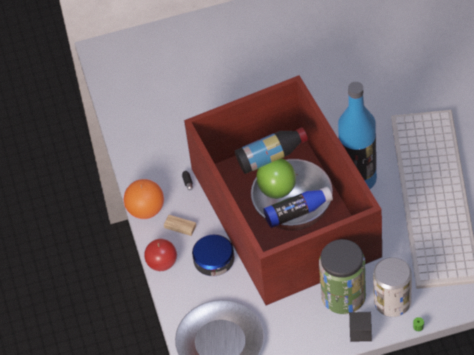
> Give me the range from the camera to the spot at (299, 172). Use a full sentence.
The camera sees the spot at (299, 172) at a depth of 3.78 m.
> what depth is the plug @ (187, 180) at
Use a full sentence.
As far as I can tell, the plug @ (187, 180) is 3.82 m from the camera.
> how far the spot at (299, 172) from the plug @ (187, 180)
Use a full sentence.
Between the spot at (299, 172) and the plug @ (187, 180), the distance is 0.24 m.
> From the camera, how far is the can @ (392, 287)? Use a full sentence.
In camera coordinates, the can @ (392, 287) has a depth of 3.52 m.
